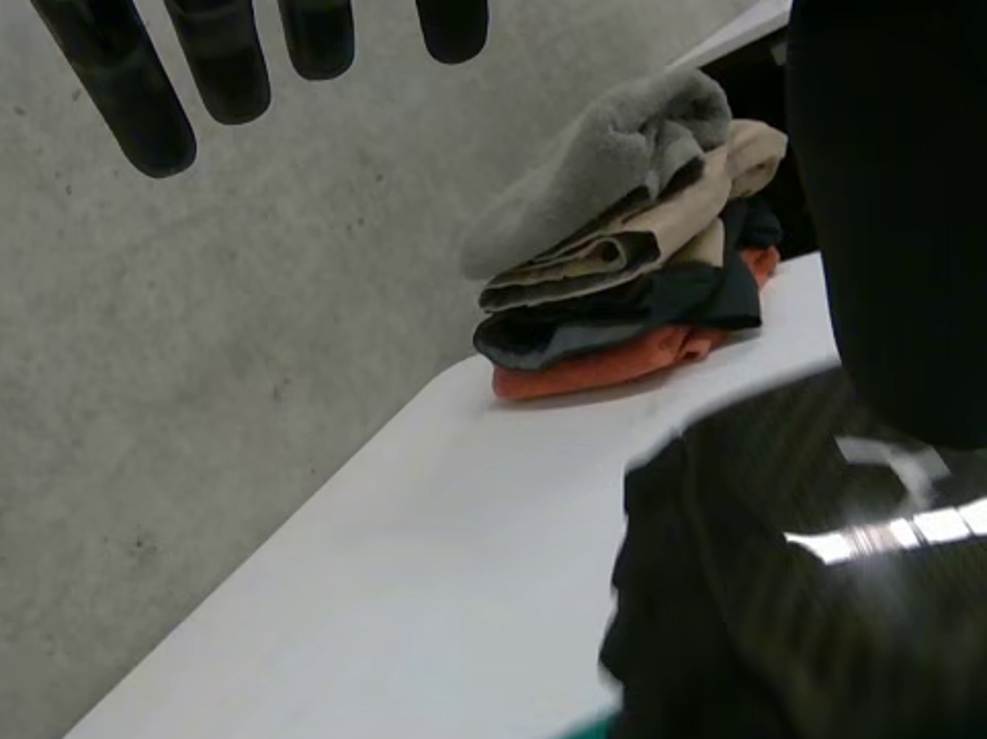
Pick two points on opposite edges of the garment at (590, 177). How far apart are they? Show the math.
Physical span ~ 24.5 cm
Opposite edges: (469, 276), (710, 79)
Span in the image = sqrt((710 - 469)**2 + (276 - 79)**2) = 311 px
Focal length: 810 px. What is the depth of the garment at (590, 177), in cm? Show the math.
Depth = focal length * physical span / span in the image = 810 * 24.5 / 311 = 63.8 cm
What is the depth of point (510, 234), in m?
0.642
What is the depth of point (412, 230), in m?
1.034
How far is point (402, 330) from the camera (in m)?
0.977
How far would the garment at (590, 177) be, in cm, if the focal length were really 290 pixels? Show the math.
Depth = focal length * physical span / span in the image = 290 * 24.5 / 311 = 22.8 cm
